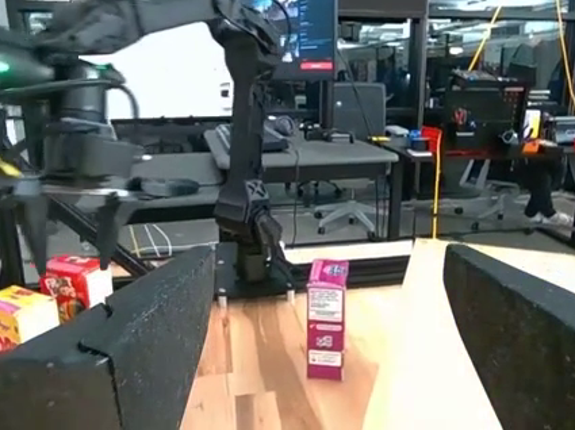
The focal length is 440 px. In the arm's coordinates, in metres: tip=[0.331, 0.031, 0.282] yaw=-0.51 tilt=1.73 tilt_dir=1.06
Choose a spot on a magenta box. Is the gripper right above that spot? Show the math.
Magenta box: pixel (328, 280)
Where the gripper would land: below the picture
Gap right in the picture ≈ 0.028 m
Gap up in the picture ≈ 0.356 m
Picture right, in the arm's axes = (cos(yaw), sin(yaw)) = (cos(-0.51), sin(-0.51)) = (0.873, -0.488)
Picture up, in the arm's axes = (-sin(yaw), cos(yaw)) = (0.488, 0.873)
Move = gap right × picture right + gap up × picture up = 0.028 × (0.873, -0.488) + 0.356 × (0.488, 0.873) = (0.198, 0.297) m
Target = tip + move = (0.331, 0.031) + (0.198, 0.297) = (0.529, 0.328) m
Length of the move = √(0.198² + 0.297²) = 0.357 m
Lined up (within 0.02 m)? 0.357 ≥ 0.02, so no
